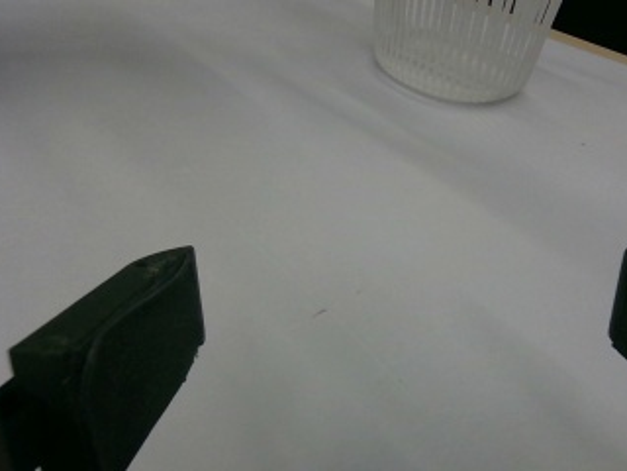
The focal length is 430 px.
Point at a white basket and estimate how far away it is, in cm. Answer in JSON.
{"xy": [457, 46], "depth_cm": 27.9}
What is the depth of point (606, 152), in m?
0.276
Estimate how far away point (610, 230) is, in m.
0.221
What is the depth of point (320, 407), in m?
0.145
